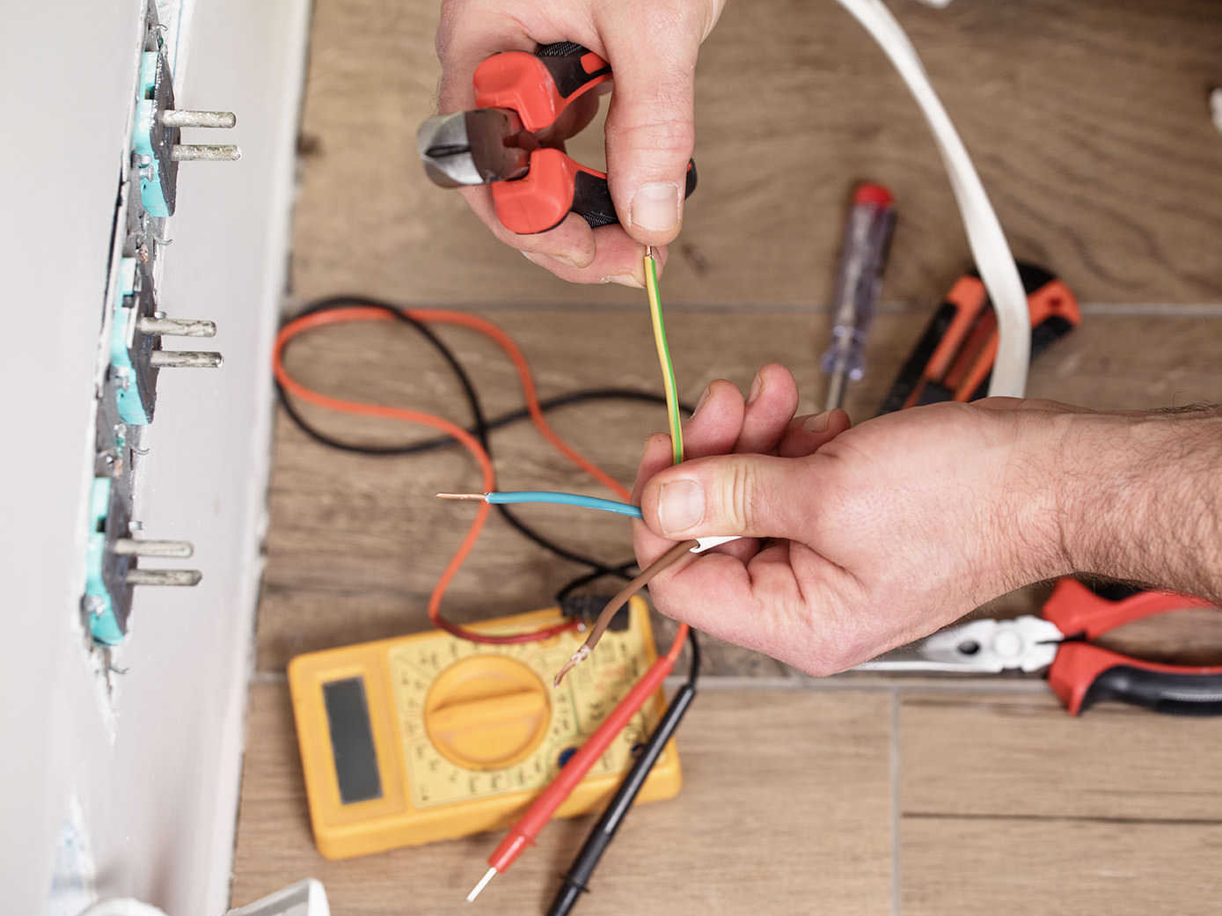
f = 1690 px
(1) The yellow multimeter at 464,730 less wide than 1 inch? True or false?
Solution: False
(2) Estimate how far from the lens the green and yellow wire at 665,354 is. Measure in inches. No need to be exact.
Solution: 19
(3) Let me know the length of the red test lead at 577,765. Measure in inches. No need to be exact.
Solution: 5
